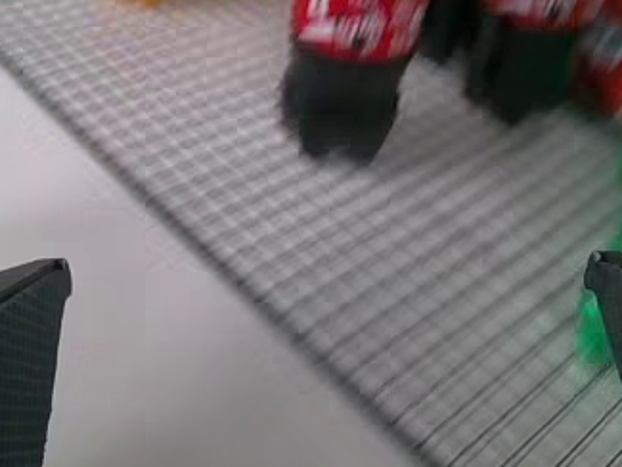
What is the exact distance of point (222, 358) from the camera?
0.960 ft

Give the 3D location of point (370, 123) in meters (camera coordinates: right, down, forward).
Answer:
(0.029, -0.054, 0.377)

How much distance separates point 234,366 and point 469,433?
93 mm

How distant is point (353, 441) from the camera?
0.909 feet

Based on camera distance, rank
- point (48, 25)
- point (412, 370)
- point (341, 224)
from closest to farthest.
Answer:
point (412, 370) → point (341, 224) → point (48, 25)

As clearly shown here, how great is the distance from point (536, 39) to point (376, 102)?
0.325 ft

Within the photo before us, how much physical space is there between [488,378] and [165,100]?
8.74 inches

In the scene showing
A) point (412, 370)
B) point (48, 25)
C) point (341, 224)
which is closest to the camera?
point (412, 370)

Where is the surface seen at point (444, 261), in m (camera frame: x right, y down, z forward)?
(0.062, 0.013, 0.359)

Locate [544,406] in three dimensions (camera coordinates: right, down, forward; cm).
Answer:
(9.2, 6.9, 30.6)

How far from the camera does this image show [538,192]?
411mm

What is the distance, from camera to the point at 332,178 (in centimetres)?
38.9

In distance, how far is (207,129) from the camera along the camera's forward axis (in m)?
0.398

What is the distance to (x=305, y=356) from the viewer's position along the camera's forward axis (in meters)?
0.301

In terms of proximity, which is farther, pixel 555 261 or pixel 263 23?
pixel 263 23

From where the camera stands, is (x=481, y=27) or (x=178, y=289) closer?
(x=178, y=289)

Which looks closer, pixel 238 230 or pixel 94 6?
pixel 238 230

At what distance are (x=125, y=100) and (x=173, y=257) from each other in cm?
11.8

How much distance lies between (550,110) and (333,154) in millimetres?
138

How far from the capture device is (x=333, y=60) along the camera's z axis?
0.351m

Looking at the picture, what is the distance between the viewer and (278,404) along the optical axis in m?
0.283

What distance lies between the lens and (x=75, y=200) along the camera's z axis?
0.340 metres

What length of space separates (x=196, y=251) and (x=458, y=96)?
0.209 metres
